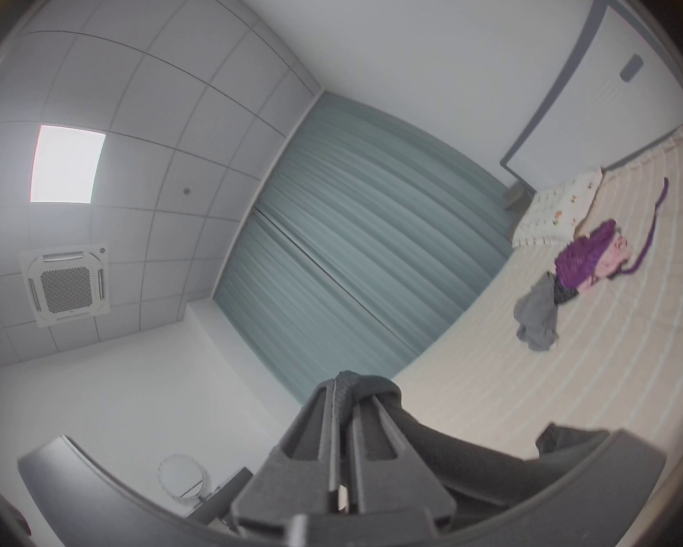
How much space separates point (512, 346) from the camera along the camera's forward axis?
23.89 inches

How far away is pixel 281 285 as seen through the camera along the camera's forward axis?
91.42 inches

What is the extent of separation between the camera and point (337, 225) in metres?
2.00

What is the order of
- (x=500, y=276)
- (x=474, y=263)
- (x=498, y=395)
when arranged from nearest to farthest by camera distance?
(x=498, y=395)
(x=500, y=276)
(x=474, y=263)

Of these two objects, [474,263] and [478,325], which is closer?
[478,325]

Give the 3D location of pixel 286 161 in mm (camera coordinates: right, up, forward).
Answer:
(-646, 1338, 2175)

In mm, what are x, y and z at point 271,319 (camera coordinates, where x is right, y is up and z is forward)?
(-890, -581, 2428)

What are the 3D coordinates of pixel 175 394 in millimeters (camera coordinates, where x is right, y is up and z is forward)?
(-2015, -1461, 1752)

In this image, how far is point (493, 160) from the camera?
122.1cm

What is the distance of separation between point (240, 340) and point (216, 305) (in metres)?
0.71

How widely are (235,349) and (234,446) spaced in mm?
1249

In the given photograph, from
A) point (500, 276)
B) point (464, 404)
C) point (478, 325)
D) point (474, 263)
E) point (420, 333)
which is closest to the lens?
point (464, 404)

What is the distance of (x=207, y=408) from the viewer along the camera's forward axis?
6.172 ft

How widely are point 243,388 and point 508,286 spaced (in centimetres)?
283.5

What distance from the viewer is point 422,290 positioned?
1736mm

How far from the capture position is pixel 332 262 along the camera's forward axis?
204.6 centimetres

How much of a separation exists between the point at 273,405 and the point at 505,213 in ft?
10.57

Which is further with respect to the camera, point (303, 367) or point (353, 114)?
point (303, 367)

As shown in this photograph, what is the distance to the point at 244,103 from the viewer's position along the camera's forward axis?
4.663ft

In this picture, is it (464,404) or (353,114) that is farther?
(353,114)

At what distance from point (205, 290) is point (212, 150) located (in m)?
2.03

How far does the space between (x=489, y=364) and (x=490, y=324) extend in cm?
30.0

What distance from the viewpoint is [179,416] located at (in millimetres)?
1592
